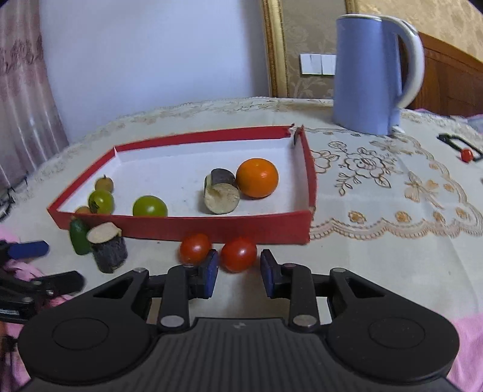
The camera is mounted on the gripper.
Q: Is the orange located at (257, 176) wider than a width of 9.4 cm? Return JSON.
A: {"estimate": false}
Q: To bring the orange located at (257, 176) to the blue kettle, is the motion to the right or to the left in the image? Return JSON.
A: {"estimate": "right"}
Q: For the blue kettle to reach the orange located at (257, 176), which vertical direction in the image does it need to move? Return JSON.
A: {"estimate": "down"}
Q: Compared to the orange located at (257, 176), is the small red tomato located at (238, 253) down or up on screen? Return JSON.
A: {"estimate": "down"}
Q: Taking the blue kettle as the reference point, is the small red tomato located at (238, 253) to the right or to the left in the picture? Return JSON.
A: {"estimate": "left"}
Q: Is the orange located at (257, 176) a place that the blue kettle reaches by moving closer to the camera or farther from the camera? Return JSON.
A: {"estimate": "closer"}
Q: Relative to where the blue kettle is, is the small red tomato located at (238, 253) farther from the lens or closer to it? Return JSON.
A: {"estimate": "closer"}
